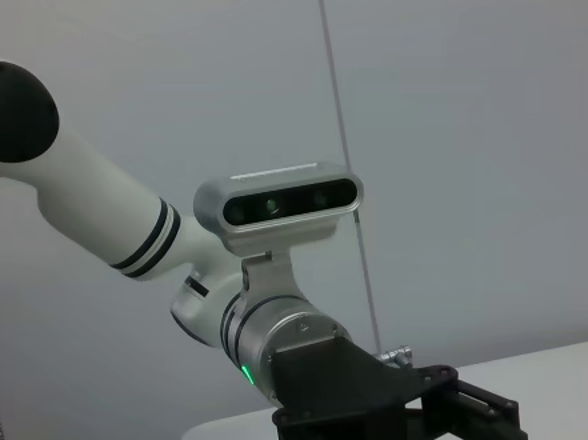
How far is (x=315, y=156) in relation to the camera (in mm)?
815

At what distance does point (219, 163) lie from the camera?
804mm

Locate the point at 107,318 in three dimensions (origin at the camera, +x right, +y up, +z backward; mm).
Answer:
(-182, -96, -799)

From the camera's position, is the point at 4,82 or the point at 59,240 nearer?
the point at 4,82

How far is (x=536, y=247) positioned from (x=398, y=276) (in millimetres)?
155

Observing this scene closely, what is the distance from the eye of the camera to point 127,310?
800 millimetres

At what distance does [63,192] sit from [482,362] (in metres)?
0.549

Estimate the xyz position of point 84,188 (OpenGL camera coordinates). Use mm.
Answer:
(-123, 18, -480)

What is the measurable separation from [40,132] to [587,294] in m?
0.643

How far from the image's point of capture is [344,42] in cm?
80.6

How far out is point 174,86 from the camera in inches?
31.03

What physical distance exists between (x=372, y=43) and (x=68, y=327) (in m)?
0.410

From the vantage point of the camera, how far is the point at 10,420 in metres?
0.799

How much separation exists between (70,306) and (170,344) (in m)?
0.103

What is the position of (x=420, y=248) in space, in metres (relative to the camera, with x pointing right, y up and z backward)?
(0.133, -0.030, -0.844)

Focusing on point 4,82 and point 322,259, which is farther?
point 322,259

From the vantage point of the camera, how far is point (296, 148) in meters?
0.811

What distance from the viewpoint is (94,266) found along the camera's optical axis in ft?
2.596

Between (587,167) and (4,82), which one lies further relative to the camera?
(587,167)

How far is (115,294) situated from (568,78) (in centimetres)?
51.6

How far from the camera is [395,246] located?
2.757ft
